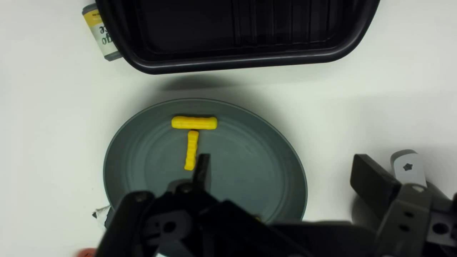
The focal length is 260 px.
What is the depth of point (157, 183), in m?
0.357
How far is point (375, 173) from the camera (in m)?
0.134
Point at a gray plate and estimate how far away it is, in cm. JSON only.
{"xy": [257, 172], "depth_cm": 33.7}
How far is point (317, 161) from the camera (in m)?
0.329
